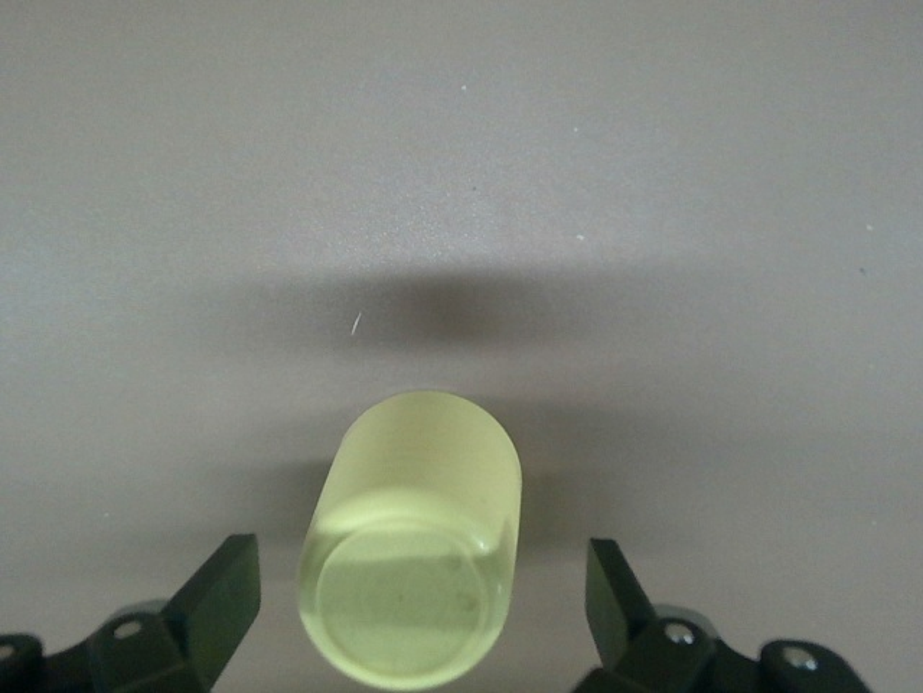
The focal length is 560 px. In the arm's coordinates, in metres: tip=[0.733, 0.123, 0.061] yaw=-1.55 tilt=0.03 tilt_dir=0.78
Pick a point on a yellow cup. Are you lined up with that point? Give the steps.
Yellow cup: at (408, 556)
Going straight down, the gripper lands at: (428, 552)
Offset right in the picture ≈ -0.003 m
Offset up in the picture ≈ 0.010 m
Picture right, in the arm's axes = (cos(yaw), sin(yaw)) = (cos(-1.55), sin(-1.55)) = (0.021, -1.000)
Picture up, in the arm's axes = (-sin(yaw), cos(yaw)) = (1.000, 0.021)
Move = offset right × picture right + offset up × picture up = -0.003 × (0.021, -1.000) + 0.010 × (1.000, 0.021) = (0.010, 0.003) m
Goal = tip + move = (0.733, 0.123) + (0.010, 0.003) = (0.743, 0.126) m
Length of the move = √(0.010² + 0.003²) = 0.010 m
Lined up (within 0.02 m)? 0.010 < 0.02, so yes
